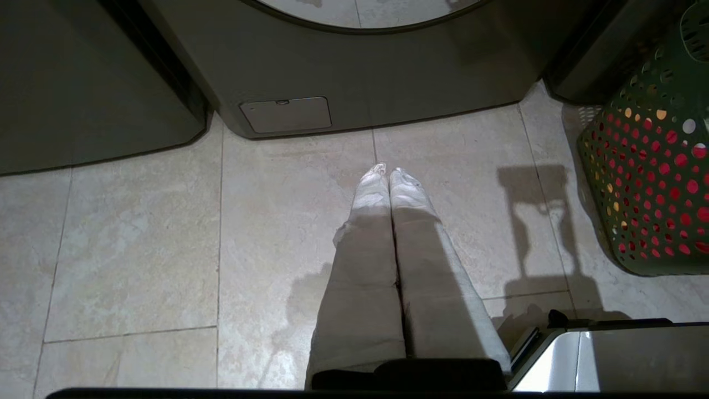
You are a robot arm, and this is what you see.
The spot at (109,265) vs the spot at (618,59): is the first one nearer the camera? Nope.
What depth would a depth sensor at the camera report for the spot at (493,46)? 61.7 cm.
At what distance from the camera does the spot at (295,117) appear? 75.3 cm.
What's the extra depth of the spot at (408,148) beyond the spot at (205,30)? 31.8 cm.
What distance separates the spot at (503,326) from the camera? 69.1 cm.
